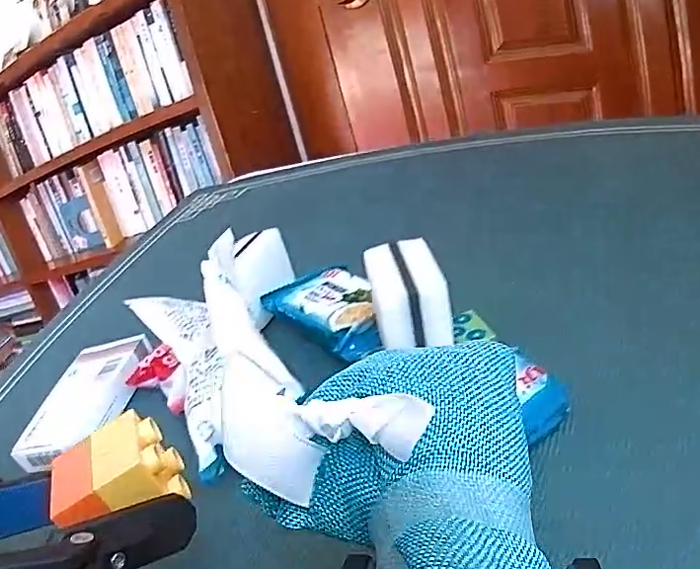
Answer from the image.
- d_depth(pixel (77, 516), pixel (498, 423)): 59 mm
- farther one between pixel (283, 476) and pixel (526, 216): pixel (526, 216)
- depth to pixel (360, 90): 1152 mm
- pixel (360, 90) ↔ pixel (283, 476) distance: 1116 mm
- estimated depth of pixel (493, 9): 981 mm
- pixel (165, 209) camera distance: 1297 mm
